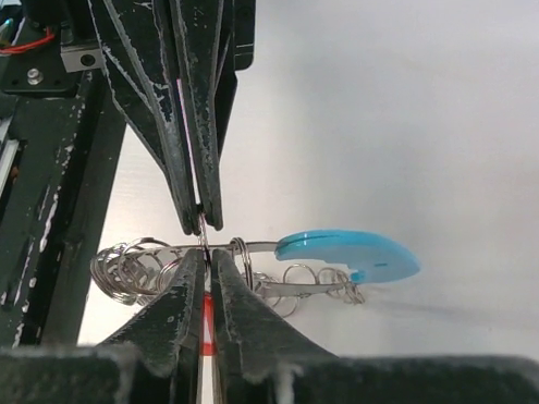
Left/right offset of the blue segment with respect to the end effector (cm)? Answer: right: 3.4 cm
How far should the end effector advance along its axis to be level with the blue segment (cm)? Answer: ~1.0 cm
